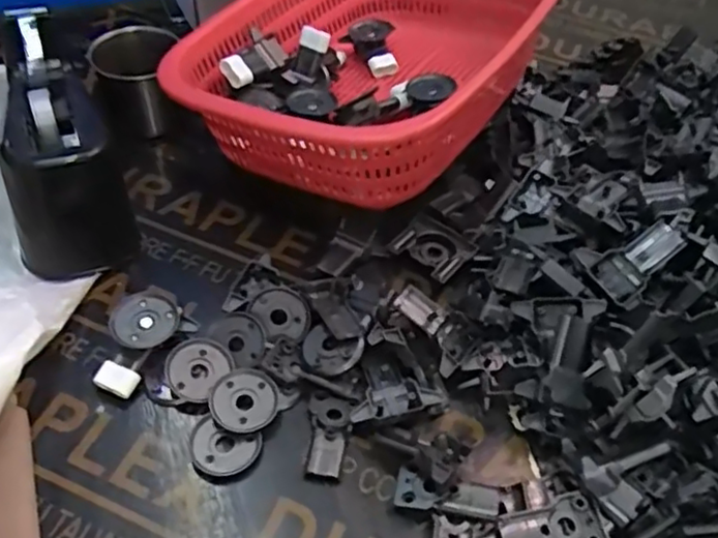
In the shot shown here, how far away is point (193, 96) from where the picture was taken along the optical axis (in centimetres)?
48.2

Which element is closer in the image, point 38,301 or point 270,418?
point 270,418

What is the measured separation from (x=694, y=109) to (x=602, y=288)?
218mm

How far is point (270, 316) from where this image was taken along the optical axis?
18.43 inches

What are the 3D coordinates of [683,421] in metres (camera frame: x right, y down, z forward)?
(0.190, 0.089, 0.401)

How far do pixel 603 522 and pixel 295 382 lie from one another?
0.201 metres

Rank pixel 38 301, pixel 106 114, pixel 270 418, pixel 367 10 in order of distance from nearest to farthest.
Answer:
pixel 270 418, pixel 38 301, pixel 106 114, pixel 367 10

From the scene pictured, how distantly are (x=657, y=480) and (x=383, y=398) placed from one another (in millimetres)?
172

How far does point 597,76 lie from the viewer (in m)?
0.633

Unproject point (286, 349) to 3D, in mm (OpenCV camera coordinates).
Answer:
(-49, 54, 458)

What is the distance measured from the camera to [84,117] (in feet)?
1.723

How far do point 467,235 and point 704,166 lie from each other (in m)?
0.175

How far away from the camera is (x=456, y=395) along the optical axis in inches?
17.74

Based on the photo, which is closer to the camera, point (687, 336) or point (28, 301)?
point (687, 336)

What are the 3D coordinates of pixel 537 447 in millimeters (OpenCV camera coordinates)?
(112, 112, 430)

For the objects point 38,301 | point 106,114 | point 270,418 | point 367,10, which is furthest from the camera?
point 367,10

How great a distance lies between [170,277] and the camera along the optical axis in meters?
0.506

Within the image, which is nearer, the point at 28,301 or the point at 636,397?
the point at 636,397

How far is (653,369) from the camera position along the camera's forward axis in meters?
0.404

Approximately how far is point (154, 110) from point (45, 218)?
0.134 metres

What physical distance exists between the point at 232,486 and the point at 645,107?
1.424 feet

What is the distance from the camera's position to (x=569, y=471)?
16.51 inches

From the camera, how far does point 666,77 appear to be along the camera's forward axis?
58.4 centimetres
